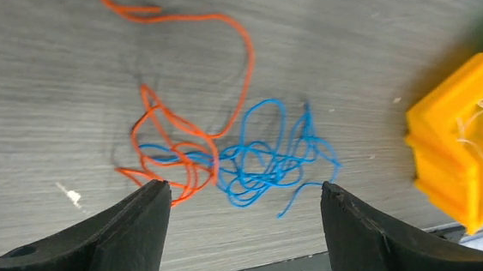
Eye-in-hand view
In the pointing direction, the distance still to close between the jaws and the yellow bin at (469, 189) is 8.1cm.
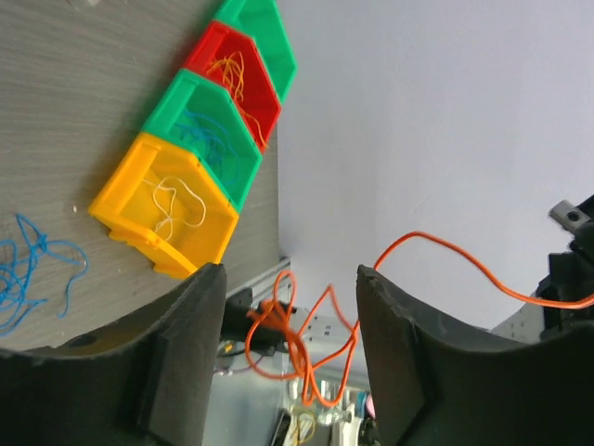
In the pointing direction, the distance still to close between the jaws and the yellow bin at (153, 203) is 25.9cm.
